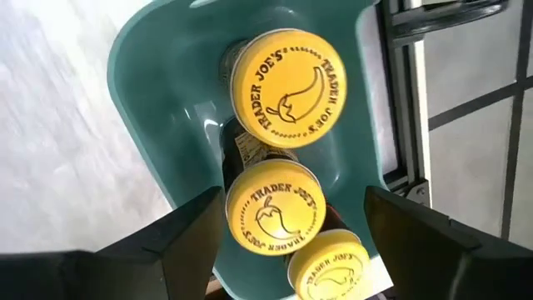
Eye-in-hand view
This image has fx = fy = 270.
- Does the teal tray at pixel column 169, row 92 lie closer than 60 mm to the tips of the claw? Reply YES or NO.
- NO
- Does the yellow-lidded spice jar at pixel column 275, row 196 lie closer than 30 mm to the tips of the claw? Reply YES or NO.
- YES
